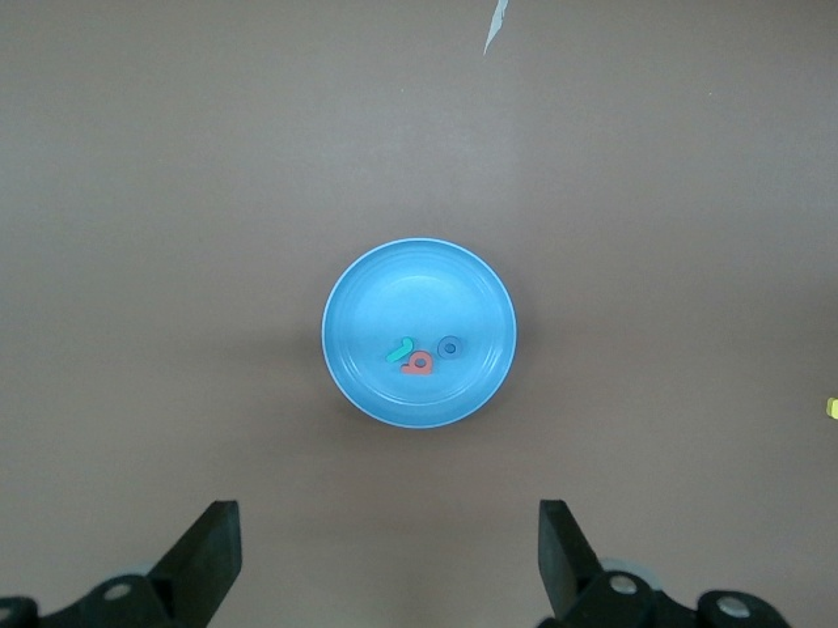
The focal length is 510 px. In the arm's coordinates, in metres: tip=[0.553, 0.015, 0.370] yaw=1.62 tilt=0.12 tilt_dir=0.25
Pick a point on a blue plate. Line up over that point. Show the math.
Blue plate: at (420, 314)
Going straight down, the gripper lands at: (405, 308)
Error right in the image ≈ 0.017 m
Error up in the image ≈ -0.007 m
Image right, in the arm's axes = (cos(yaw), sin(yaw)) = (cos(1.62), sin(1.62)) = (-0.049, 0.999)
Image up, in the arm's axes = (-sin(yaw), cos(yaw)) = (-0.999, -0.049)
Move = error right × image right + error up × image up = 0.017 × (-0.049, 0.999) + (-0.007) × (-0.999, -0.049) = (0.006, 0.017) m
New position = tip + move = (0.553, 0.015) + (0.006, 0.017) = (0.559, 0.032) m
Length of the move = √(0.006² + 0.017²) = 0.018 m
Already lined up (within 0.02 m)? 0.018 < 0.02, so yes
